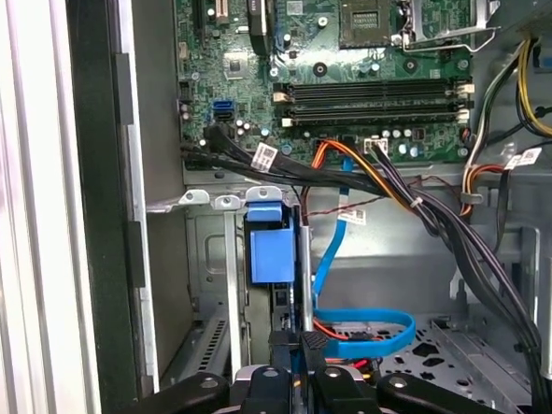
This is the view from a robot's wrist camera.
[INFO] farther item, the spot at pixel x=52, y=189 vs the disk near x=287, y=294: The spot at pixel x=52, y=189
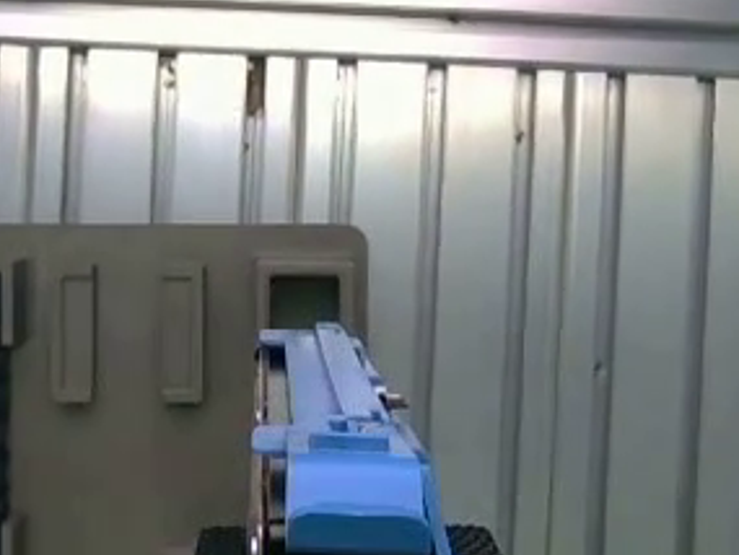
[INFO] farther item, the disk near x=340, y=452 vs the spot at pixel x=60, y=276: The spot at pixel x=60, y=276
